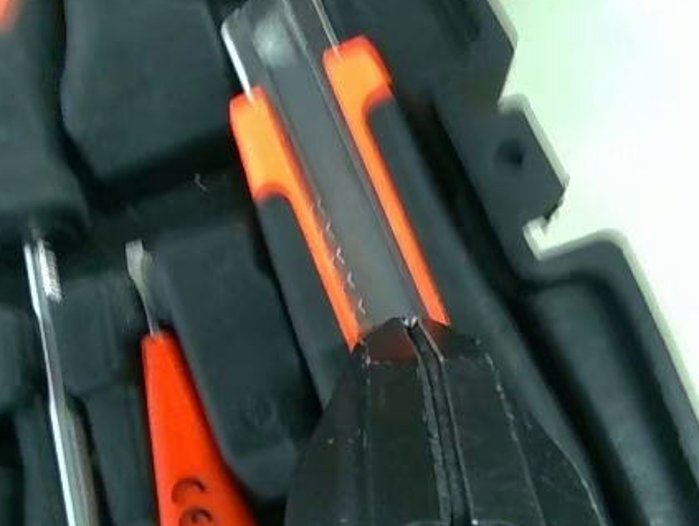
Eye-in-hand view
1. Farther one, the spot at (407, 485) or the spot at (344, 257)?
the spot at (344, 257)
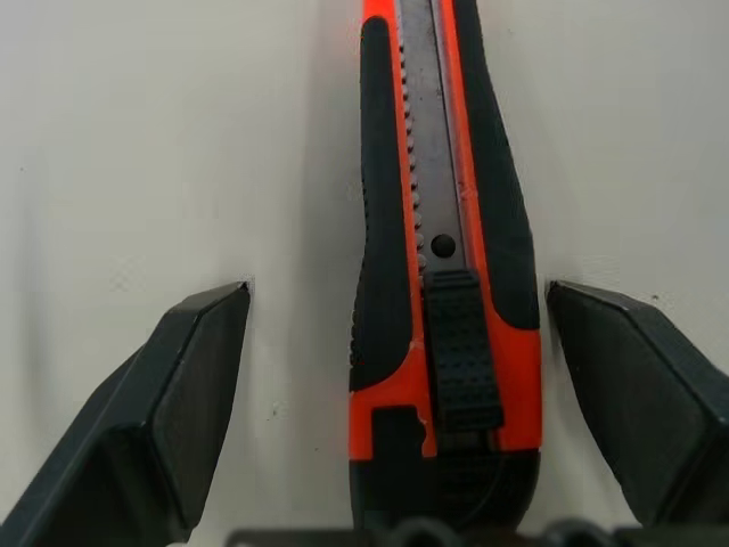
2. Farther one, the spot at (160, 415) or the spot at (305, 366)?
the spot at (305, 366)
